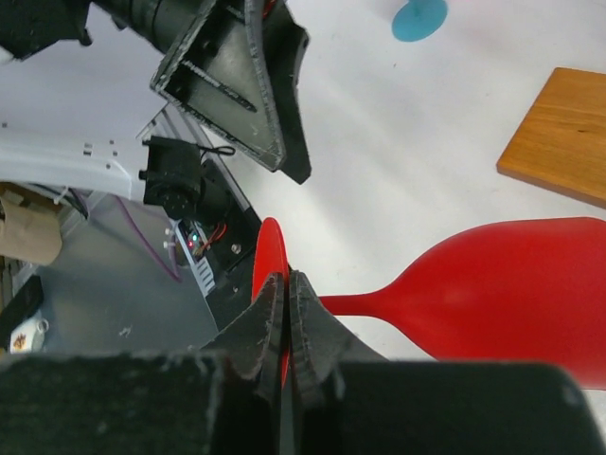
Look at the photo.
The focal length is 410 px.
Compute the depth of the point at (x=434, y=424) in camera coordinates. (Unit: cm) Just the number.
3.0
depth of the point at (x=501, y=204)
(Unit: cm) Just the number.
41.8
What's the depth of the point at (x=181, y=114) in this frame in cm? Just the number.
75.5
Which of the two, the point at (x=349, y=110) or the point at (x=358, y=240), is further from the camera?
point at (x=349, y=110)
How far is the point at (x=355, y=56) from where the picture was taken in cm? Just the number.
59.1
